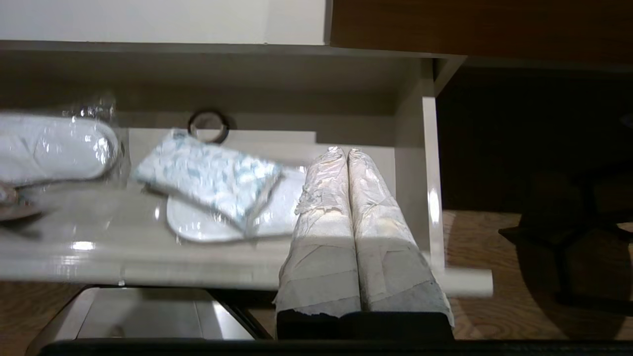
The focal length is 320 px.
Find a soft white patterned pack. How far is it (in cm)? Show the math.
Pixel: (205, 172)
Edge pixels: (193, 201), (220, 146)
Size in the image = √((220 - 193)² + (201 - 146)²) = 61 px
Actual size ≈ 8.9 cm
Depth = focal length × actual size / size in the image = 320 × 8.9 / 61 = 46.7 cm
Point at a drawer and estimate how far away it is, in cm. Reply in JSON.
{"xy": [304, 103], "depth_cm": 54.6}
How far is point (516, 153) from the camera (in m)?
1.00
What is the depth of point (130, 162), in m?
0.52
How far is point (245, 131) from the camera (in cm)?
53.8
